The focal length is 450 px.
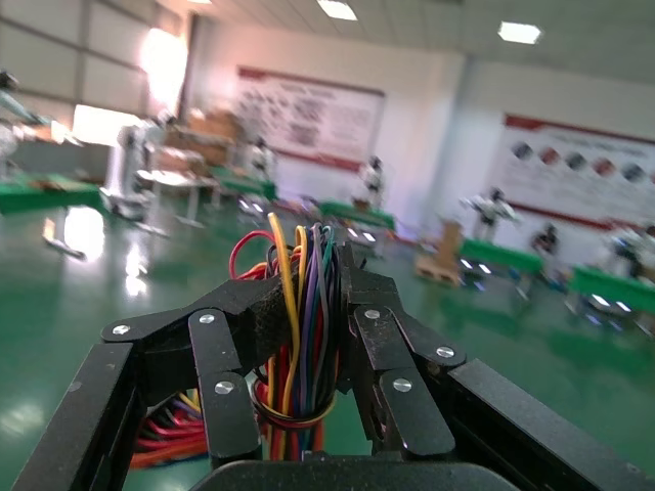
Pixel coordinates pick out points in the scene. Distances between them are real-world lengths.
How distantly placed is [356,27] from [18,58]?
5.795m

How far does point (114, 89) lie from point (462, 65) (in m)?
6.739

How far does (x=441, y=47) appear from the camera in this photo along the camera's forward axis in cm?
832.0

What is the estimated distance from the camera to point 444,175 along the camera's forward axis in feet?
29.211

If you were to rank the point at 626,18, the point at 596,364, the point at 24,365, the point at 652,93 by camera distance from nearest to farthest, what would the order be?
the point at 24,365
the point at 596,364
the point at 626,18
the point at 652,93

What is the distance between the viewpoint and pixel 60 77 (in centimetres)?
763.9

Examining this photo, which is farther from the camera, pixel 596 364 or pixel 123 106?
pixel 123 106

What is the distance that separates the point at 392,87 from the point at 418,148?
1313mm

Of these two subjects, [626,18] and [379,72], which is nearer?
[626,18]

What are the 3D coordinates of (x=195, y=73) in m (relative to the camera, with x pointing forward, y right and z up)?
(9.930, -2.982, 3.904)

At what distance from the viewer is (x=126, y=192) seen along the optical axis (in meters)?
6.311

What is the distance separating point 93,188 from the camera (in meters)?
4.104

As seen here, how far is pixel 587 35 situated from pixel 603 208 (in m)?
3.148

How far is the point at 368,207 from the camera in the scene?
7.821 m

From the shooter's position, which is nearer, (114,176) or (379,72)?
(114,176)

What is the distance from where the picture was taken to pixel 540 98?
8.292m

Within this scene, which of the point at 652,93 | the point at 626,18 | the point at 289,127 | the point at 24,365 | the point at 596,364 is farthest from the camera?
the point at 289,127

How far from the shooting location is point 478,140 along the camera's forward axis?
8662mm

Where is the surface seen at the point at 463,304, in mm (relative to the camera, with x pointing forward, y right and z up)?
(5708, 1688, -739)

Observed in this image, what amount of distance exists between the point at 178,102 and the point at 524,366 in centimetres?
899.7

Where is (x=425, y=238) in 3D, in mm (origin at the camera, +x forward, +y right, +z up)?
(9034, 1924, 131)

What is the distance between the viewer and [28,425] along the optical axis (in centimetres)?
196.6

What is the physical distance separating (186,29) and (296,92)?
115.87 inches
